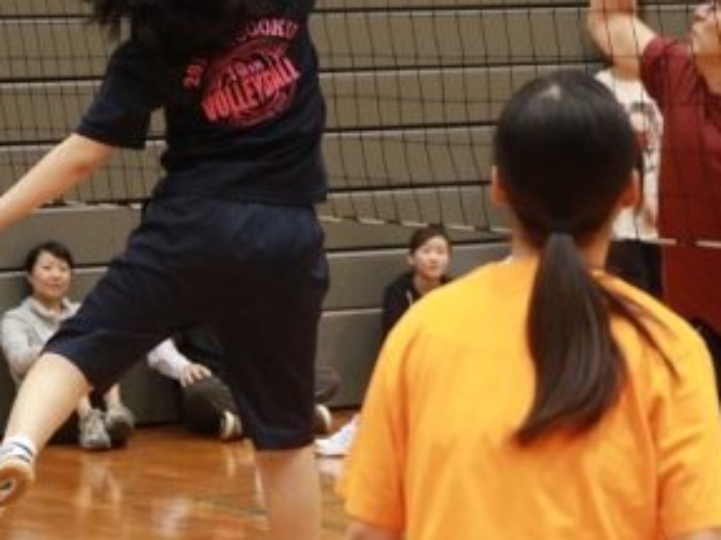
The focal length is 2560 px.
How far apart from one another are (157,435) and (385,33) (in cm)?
236

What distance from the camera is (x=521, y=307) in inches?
112

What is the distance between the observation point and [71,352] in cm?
533

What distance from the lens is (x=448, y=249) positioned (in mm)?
12714

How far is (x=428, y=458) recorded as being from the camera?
2831 mm

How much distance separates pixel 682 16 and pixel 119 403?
11.5 ft

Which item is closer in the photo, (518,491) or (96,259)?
(518,491)

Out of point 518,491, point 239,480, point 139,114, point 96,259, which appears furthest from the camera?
point 96,259

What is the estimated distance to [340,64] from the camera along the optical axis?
12.8 meters

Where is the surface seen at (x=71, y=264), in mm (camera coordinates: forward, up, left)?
(12282, 26, 1377)

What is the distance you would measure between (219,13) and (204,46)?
11 centimetres

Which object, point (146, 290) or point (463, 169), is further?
point (463, 169)

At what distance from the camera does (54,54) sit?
39.9 feet

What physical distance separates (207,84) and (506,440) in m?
2.59

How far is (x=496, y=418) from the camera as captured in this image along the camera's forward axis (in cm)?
279

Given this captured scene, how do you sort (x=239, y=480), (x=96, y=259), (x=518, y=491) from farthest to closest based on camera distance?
(x=96, y=259) → (x=239, y=480) → (x=518, y=491)

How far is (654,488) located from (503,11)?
33.8 feet

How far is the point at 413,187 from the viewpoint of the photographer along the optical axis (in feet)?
41.6

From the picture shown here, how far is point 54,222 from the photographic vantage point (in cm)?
1234

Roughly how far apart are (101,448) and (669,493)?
8849 millimetres

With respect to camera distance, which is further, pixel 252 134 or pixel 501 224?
pixel 501 224

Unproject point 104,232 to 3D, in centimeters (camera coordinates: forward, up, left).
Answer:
(1245, 18, 124)

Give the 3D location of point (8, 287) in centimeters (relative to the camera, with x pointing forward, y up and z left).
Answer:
(1214, -8, 166)
